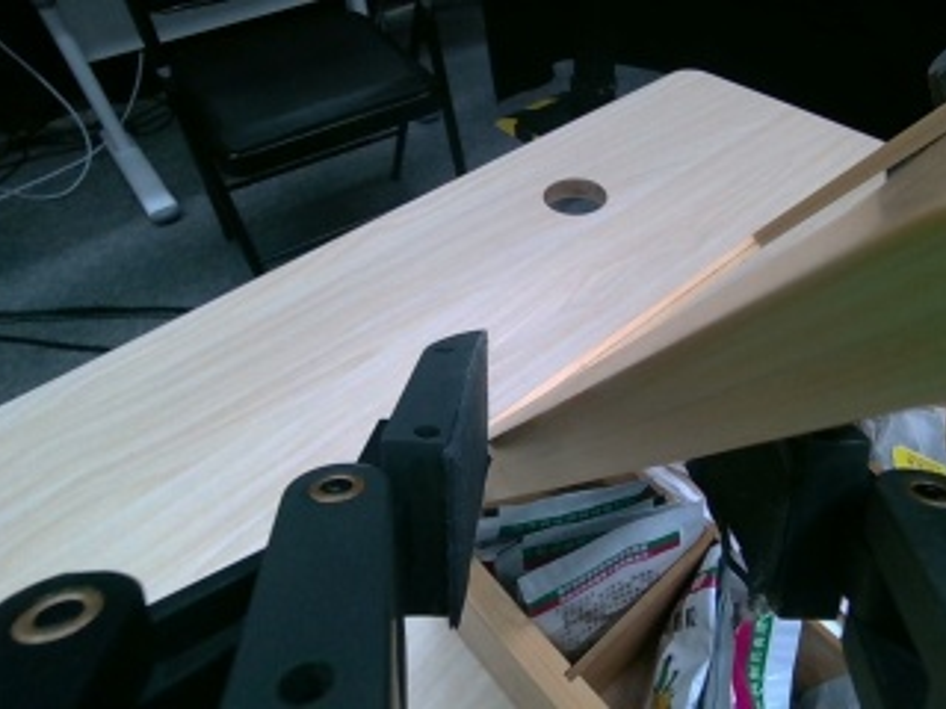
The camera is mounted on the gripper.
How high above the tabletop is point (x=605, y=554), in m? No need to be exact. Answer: 0.08 m
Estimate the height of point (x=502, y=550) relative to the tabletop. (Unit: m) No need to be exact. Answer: 0.07 m
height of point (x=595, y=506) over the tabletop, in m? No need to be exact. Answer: 0.08 m
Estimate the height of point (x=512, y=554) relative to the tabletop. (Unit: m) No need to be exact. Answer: 0.07 m
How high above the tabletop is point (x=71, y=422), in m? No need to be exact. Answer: 0.00 m
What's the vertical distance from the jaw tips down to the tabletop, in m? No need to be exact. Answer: 0.20 m
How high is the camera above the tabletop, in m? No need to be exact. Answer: 0.29 m
